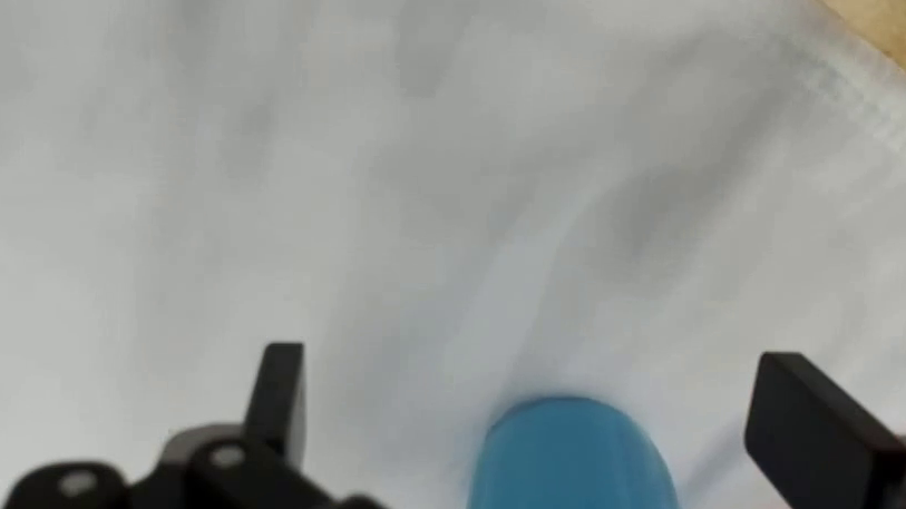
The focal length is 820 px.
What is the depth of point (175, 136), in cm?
21.3
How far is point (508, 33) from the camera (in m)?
0.19
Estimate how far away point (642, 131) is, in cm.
19.3
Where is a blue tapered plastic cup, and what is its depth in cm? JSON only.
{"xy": [573, 507], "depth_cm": 19.1}
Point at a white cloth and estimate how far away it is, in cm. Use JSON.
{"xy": [458, 134], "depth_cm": 20.1}
